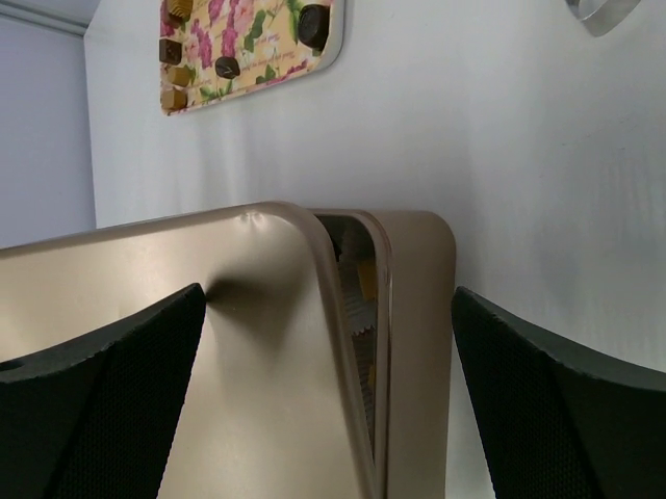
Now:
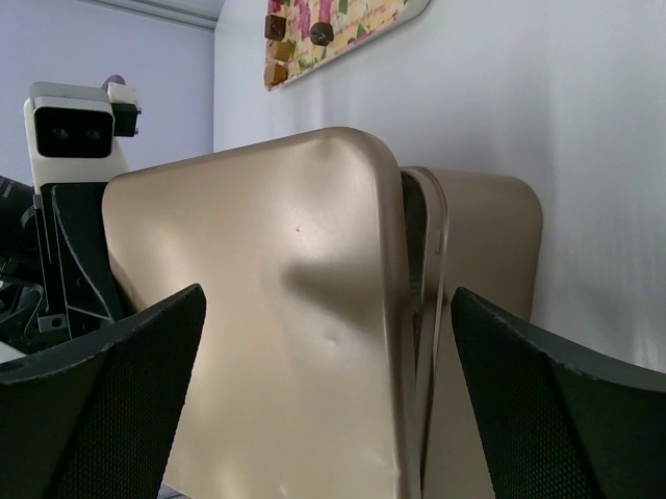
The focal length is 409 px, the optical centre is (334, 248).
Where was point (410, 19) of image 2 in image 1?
[321, 70]
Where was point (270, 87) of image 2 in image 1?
[168, 112]
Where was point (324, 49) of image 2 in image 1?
[229, 82]
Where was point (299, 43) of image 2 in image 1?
[199, 71]
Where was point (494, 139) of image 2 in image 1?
[406, 184]
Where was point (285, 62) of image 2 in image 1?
[184, 88]
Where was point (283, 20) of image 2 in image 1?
[179, 45]
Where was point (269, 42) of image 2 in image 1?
[163, 65]
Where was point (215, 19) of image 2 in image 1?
[85, 25]
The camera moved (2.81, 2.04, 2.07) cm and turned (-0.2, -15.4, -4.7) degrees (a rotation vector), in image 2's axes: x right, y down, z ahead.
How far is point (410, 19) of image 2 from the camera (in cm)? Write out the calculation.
Match in image 1: (321, 70)
Lens distortion: small
With the camera's turn undone = (321, 70) rotated by (0.2, 15.4, 4.7) degrees = (448, 66)
Parallax in y = 66 - 19 = 47 px
Pixels from centre = 66 - 248 = -182 px
Depth = (focal length · move down - pixels from centre · move ahead) / parallax = (409 · 2.04 - (-182) · 2.07) / 47 = (834.36 - (-376.74)) / 47 = 1211.1 / 47 = 25.8 cm
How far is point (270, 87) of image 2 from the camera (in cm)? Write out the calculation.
Match in image 1: (168, 112)
Lens distortion: small
With the camera's turn undone = (168, 112) rotated by (0.2, 15.4, 4.7) degrees = (297, 111)
Parallax in x = 297 - 270 = 27 px
Pixels from centre = 297 - 334 = -37 px
Depth = (focal length · move right - pixels from centre · move ahead) / parallax = (409 · 2.81 - (-37) · 2.07) / 27 = (1149.29 - (-76.59)) / 27 = 1225.88 / 27 = 45.4 cm
